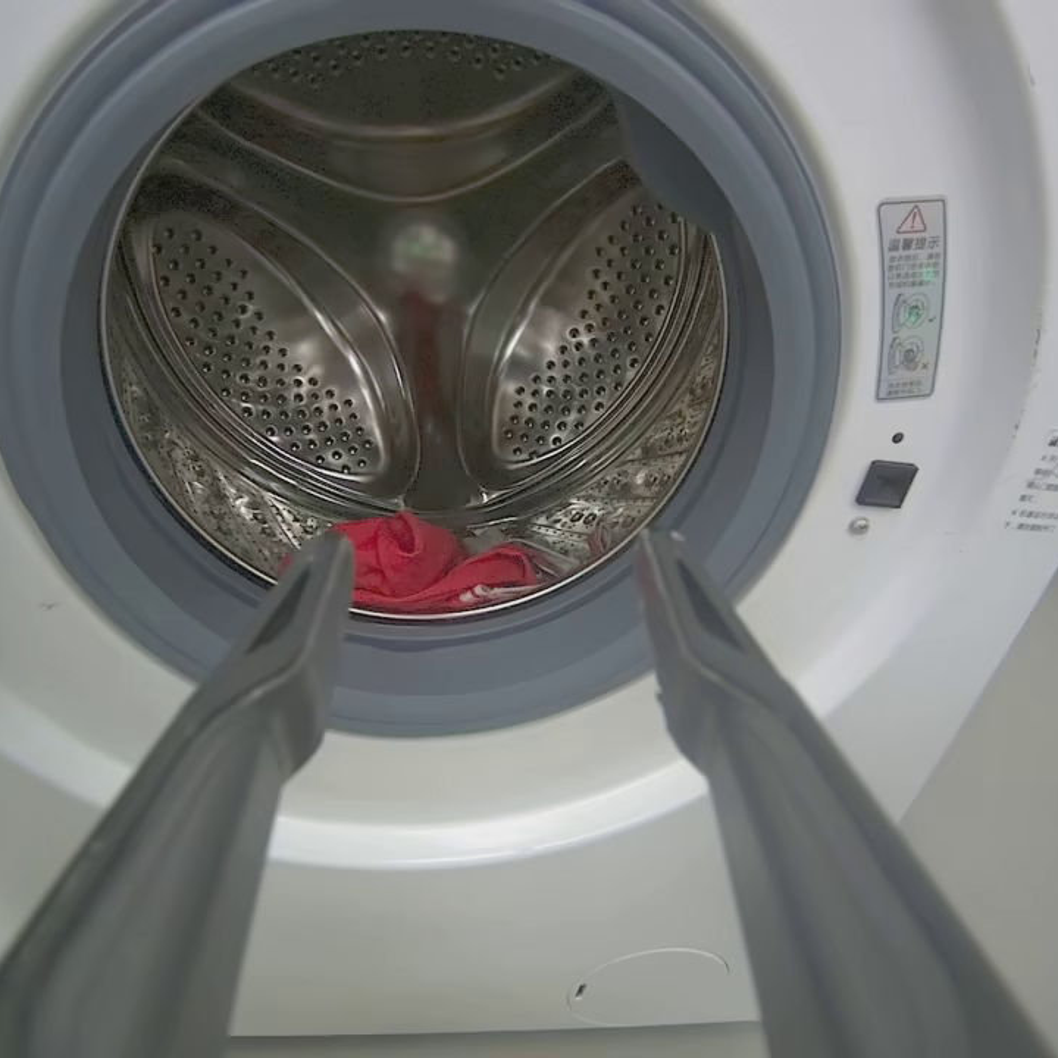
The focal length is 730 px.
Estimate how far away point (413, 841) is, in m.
0.406
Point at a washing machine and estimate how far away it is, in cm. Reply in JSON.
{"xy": [366, 340], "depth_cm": 65.1}
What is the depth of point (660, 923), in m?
0.458
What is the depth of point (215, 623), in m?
0.349
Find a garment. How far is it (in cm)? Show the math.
Pixel: (418, 570)
Opposite edges: (436, 528), (436, 612)
Span in the image = 612 - 528 = 84 px
Real span: about 5.1 cm
Depth = focal length * real span / span in the image = 730 * 5.1 / 84 = 44.3 cm
